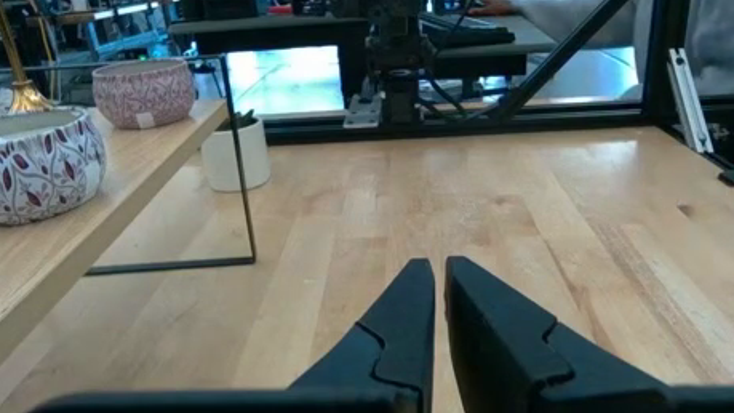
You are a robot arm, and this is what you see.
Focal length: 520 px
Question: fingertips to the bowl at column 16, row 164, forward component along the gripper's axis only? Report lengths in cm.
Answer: 8.9 cm

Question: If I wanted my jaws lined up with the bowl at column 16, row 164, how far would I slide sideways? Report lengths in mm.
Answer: left by 150 mm

